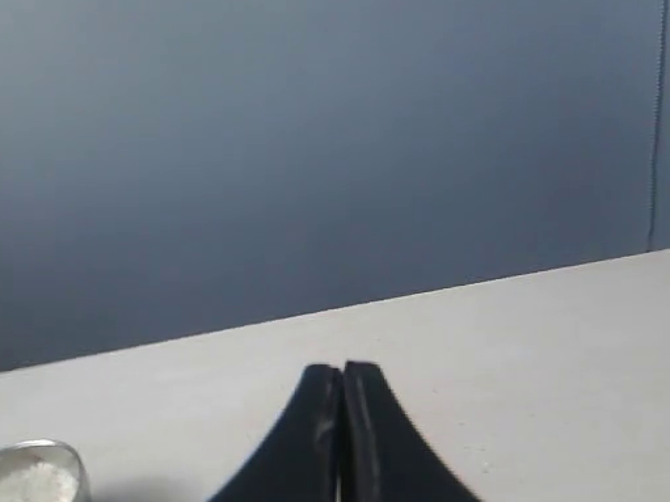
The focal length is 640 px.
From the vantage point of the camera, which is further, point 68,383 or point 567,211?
point 567,211

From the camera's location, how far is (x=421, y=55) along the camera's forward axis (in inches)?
35.45

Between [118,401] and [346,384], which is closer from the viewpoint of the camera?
[346,384]

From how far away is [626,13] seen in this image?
885 mm

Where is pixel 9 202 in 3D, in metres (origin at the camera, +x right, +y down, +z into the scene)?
(-0.477, -0.072, 0.966)

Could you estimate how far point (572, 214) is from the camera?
3.308 ft

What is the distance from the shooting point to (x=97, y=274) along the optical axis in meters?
1.018

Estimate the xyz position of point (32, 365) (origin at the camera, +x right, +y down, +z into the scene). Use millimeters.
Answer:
(-496, 187, 1083)

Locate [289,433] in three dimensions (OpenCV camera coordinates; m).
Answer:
(-0.006, 0.025, 0.090)

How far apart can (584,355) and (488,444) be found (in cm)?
13.9

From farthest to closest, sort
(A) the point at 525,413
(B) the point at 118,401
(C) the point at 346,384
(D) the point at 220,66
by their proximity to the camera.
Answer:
(D) the point at 220,66, (B) the point at 118,401, (A) the point at 525,413, (C) the point at 346,384

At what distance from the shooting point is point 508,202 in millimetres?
997

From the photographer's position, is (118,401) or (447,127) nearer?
(118,401)

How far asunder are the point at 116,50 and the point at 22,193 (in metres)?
0.259

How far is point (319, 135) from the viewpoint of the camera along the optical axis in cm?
94.2

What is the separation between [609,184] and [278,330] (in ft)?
1.911

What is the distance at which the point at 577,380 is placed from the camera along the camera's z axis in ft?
1.814

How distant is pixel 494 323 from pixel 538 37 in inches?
18.13

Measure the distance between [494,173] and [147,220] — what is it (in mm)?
532

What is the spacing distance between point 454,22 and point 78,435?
0.688 meters

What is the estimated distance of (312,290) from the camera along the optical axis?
1.050 m

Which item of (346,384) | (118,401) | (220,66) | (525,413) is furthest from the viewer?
(220,66)

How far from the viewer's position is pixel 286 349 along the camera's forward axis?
69.1 cm
